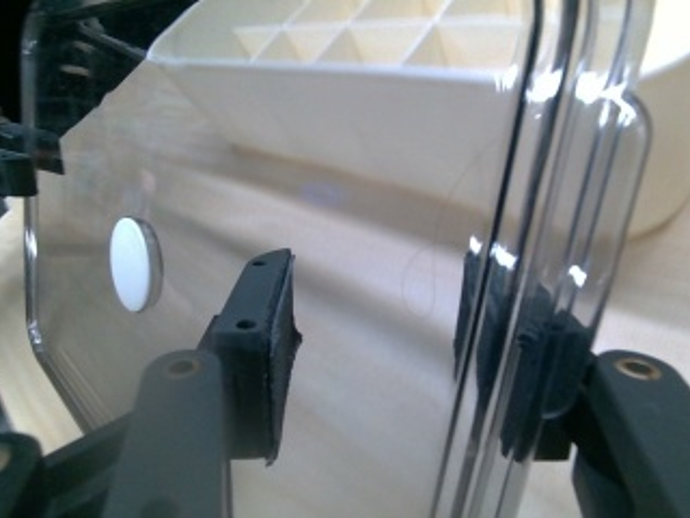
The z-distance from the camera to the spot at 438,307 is 0.19 meters.
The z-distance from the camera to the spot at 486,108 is 0.14 meters.
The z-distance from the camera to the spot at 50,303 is 0.33 meters.
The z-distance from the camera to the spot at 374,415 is 0.17 meters.
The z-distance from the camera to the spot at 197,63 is 0.24 meters.
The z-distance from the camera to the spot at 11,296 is 0.36 meters.
